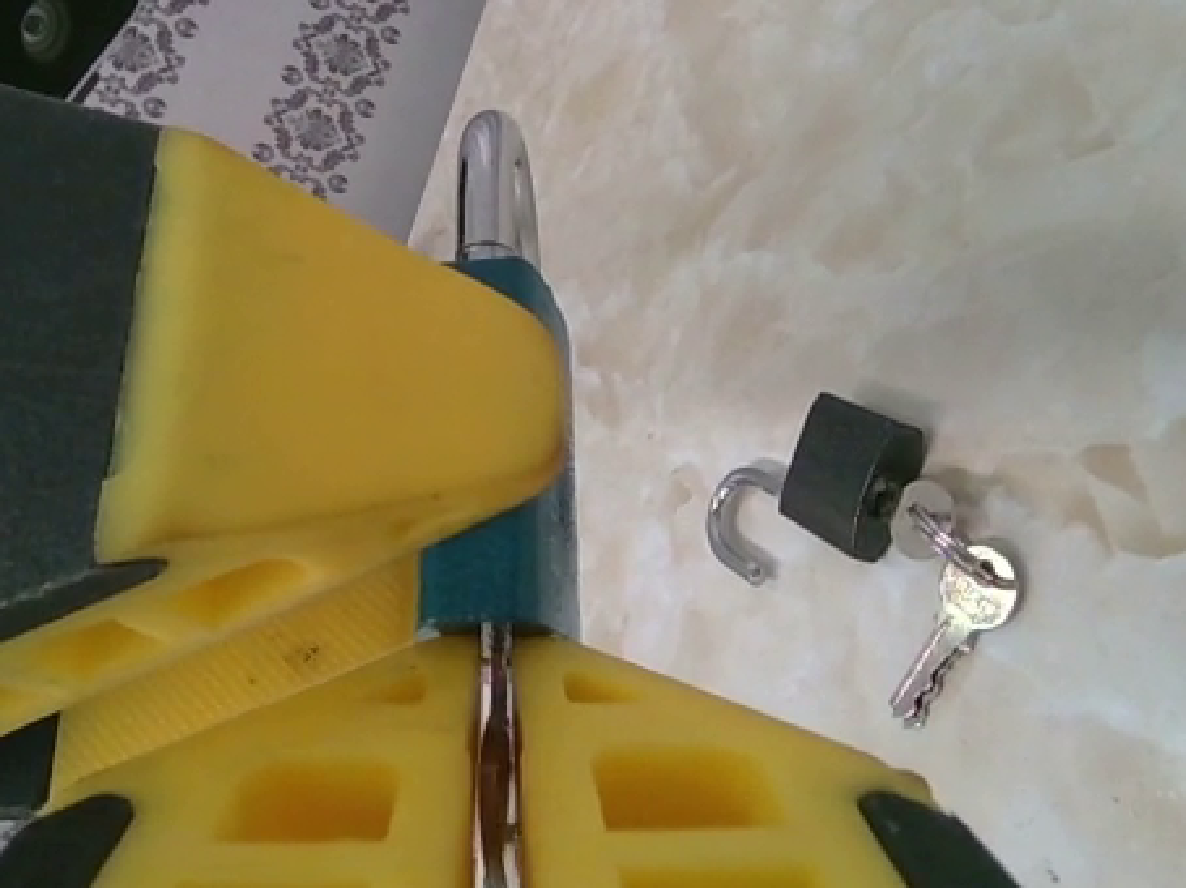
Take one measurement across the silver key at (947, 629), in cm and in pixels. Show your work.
Physical size ~ 3.8 cm
Opposite edges: (892, 698), (1005, 557)
Size in the image = sqrt((1005 - 892)**2 + (698 - 557)**2) = 181 px
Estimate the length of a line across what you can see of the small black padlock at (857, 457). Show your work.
Physical size ~ 3.0 cm
Opposite edges: (825, 538), (876, 412)
Size in the image = sqrt((876 - 825)**2 + (538 - 412)**2) = 136 px
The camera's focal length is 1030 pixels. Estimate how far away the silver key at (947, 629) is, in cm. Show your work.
Depth = focal length * physical size / size in the image = 1030 * 3.8 / 181 = 21.6 cm
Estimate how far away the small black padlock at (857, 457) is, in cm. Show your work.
Depth = focal length * physical size / size in the image = 1030 * 3.0 / 136 = 22.7 cm
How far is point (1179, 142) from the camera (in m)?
0.198
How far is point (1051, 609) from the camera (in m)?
0.188
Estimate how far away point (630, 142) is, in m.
0.419
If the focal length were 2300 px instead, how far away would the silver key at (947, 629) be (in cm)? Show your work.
Depth = focal length * physical size / size in the image = 2300 * 3.8 / 181 = 48.3 cm
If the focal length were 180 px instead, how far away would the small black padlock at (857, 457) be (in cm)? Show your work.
Depth = focal length * physical size / size in the image = 180 * 3.0 / 136 = 4.0 cm
